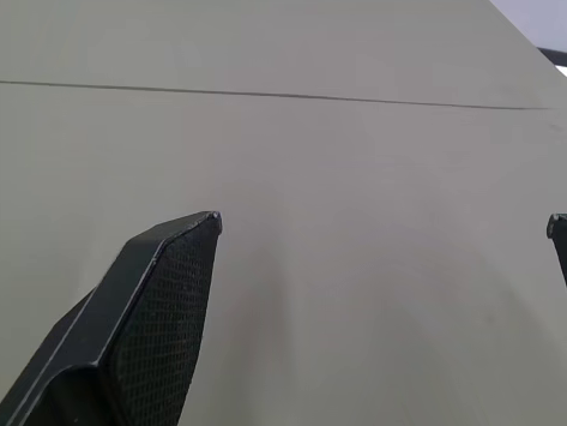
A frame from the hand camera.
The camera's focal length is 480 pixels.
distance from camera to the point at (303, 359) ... 0.128 meters
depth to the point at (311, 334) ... 0.134 meters
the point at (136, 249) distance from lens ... 0.075 meters
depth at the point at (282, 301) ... 0.141 meters
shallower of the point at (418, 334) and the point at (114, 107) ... The point at (418, 334)
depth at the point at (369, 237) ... 0.166 meters
